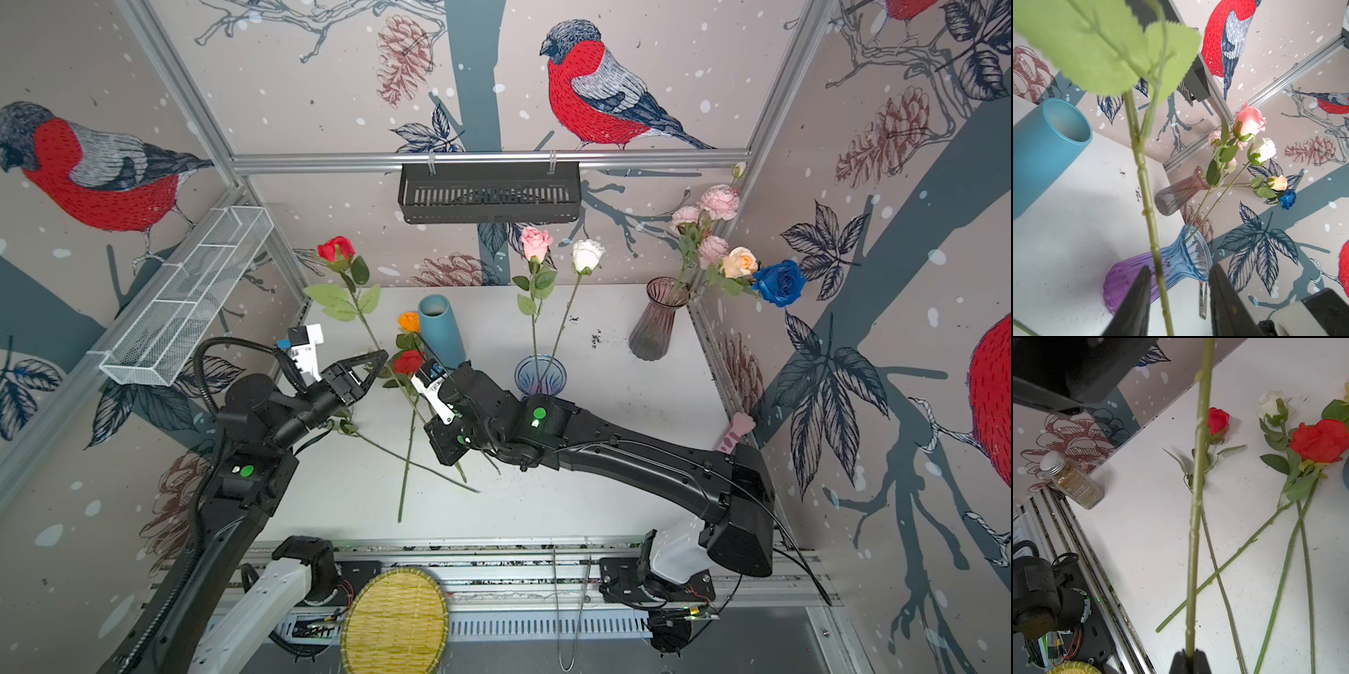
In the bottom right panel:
Q: How far is the spice jar at x=1073, y=484 from my fingertips, in inches? Leave out the unit.
A: 16.4
